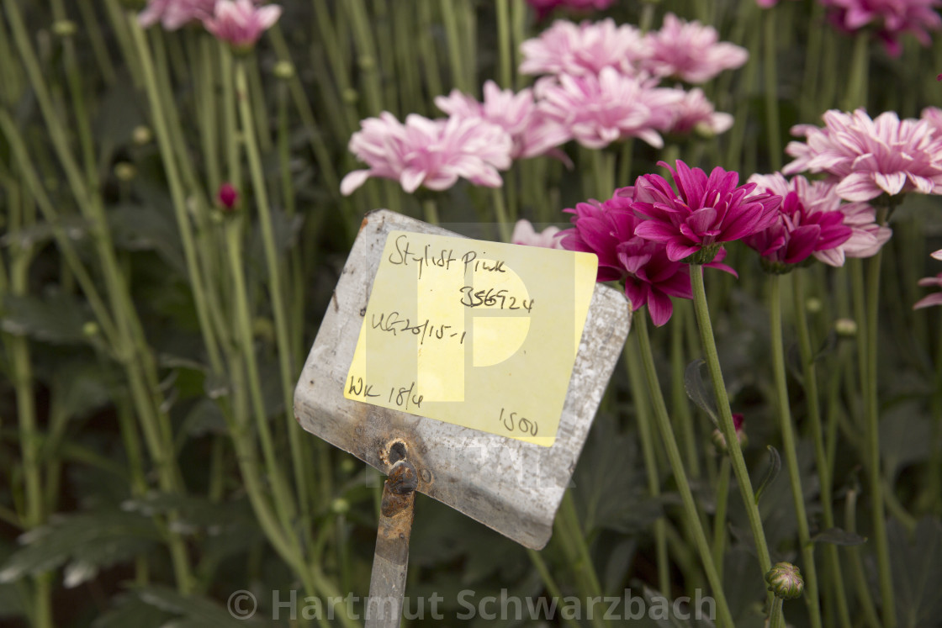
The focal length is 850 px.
- Quick one: is the metal plant tag under 7 centimetres wide? Yes or no?
- no
- Tell me the width of the weathered metal plate in the real world. Answer in a sentence.
- A grasp on the weathered metal plate requires a jaw opening of about 10.1 centimetres.
- Quick check: width of the yellow sticker label? Answer in a sentence.
- A grasp on the yellow sticker label requires a jaw opening of about 7.9 centimetres.
- Could you estimate how far the weathered metal plate is from the camera? Answer in a sentence.
- From the viewpoint of this photo, the weathered metal plate is 30.2 centimetres away.
